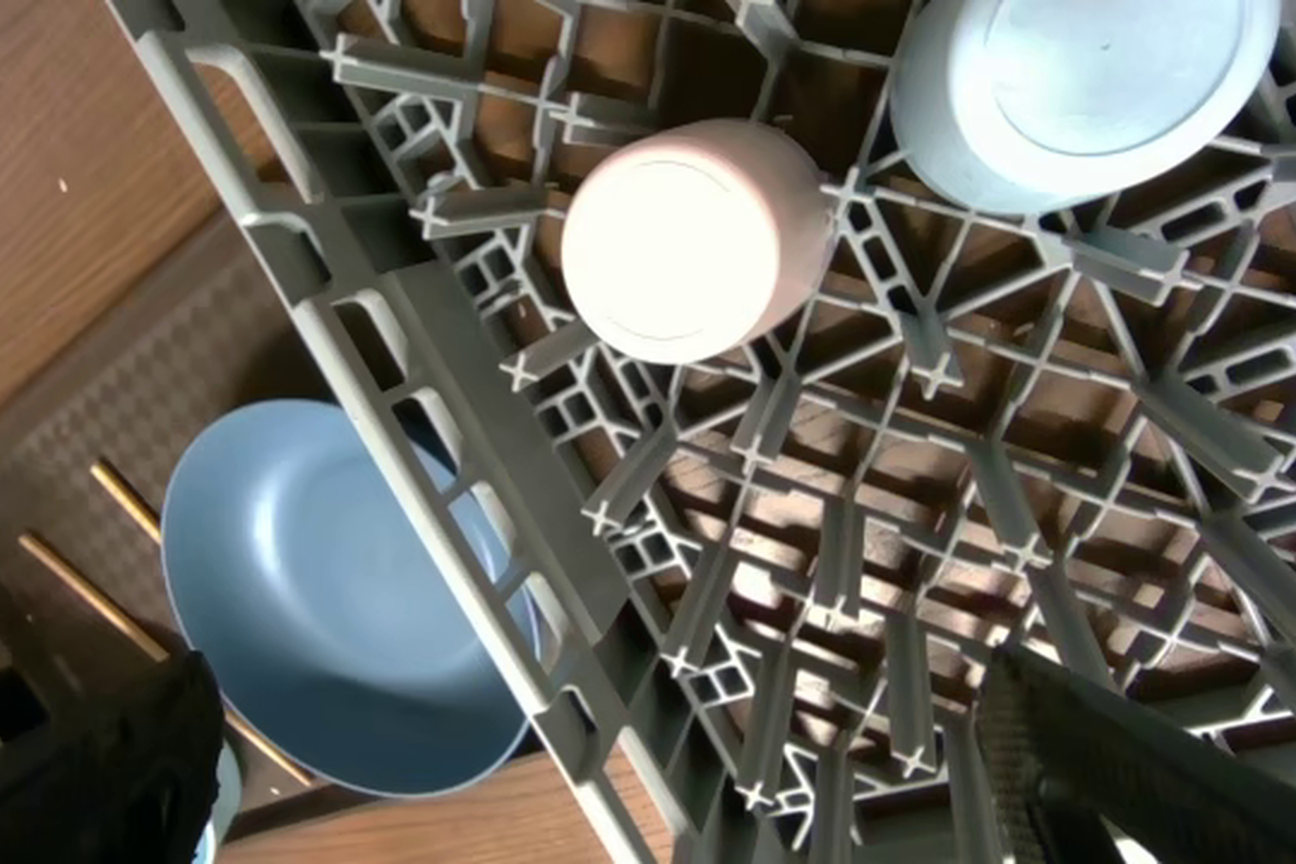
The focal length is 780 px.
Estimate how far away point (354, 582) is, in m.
0.406
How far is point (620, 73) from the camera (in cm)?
28.6
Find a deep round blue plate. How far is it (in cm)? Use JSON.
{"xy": [325, 622], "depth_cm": 42.0}
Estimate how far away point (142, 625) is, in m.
0.479
